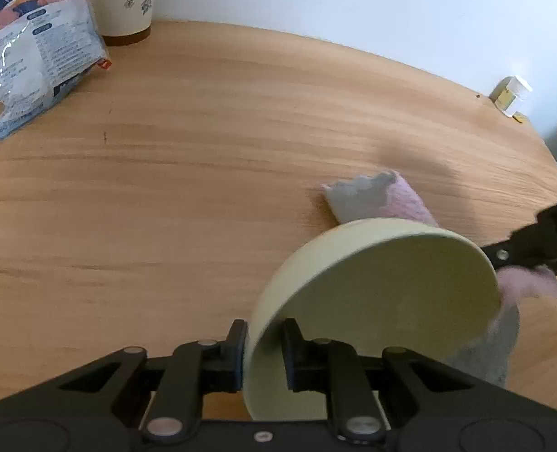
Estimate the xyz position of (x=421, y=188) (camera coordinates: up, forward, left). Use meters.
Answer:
(0.034, 0.286, -0.128)

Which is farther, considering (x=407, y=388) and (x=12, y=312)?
(x=12, y=312)

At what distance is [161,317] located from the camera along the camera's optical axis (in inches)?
6.80

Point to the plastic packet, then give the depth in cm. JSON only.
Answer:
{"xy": [29, 52], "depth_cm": 18.8}

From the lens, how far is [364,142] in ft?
0.979

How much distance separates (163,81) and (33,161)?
0.136 metres

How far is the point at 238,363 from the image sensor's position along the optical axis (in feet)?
0.309

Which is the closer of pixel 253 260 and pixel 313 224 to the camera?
pixel 253 260

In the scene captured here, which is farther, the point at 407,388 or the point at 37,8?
the point at 37,8

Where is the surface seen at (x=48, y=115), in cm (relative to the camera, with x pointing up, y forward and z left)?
(9.5, 22.7, 19.0)

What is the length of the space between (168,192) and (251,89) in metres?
0.143

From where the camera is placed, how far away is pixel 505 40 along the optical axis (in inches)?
15.03

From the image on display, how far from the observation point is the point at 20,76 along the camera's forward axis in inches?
7.49

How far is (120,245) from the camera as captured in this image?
0.617ft

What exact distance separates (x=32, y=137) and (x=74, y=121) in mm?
38

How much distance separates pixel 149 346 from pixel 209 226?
8.3 centimetres

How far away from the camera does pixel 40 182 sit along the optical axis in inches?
7.66

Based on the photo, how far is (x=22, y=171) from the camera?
0.639ft
